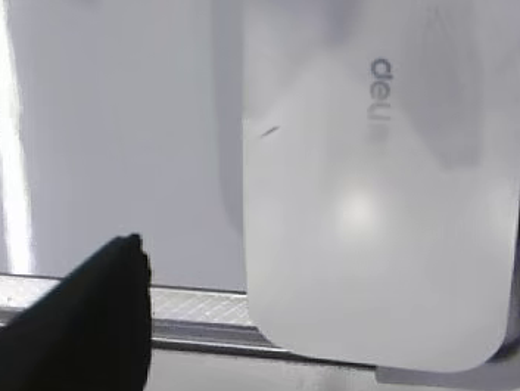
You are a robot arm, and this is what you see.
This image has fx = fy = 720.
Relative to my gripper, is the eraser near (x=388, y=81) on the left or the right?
Right
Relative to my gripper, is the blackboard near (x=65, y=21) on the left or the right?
Left
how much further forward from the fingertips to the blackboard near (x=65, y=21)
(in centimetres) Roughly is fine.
10cm
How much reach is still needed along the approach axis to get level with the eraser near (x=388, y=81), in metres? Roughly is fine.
0.04m
